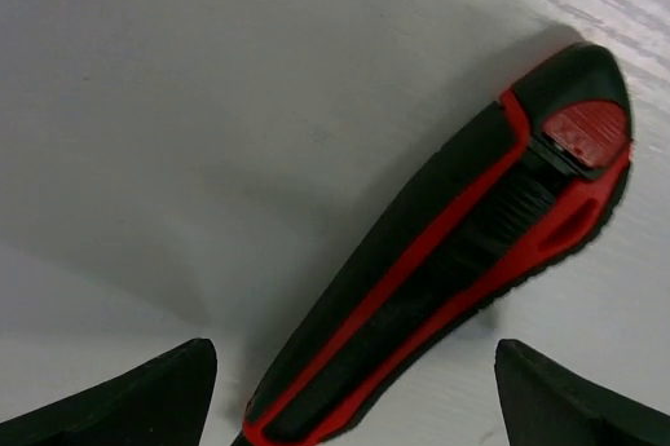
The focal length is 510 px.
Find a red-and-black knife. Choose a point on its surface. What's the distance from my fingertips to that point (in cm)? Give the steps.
Where the fingertips would meet: at (353, 349), depth ≈ 14.9 cm
Red-and-black knife: at (527, 184), depth ≈ 10.9 cm
Forward = object depth − fingertip depth = 10.9 − 14.9 = -4.0 cm
Right of the fingertips ≈ 3.9 cm
Down from the fingertips ≈ -4.0 cm
Straight-line distance = √(forward² + right² + down²) = √((-4.0)² + 3.9² + (-4.0)²) = 6.9 cm
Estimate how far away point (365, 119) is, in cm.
11.9
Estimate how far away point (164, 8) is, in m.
0.105
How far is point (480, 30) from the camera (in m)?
0.106
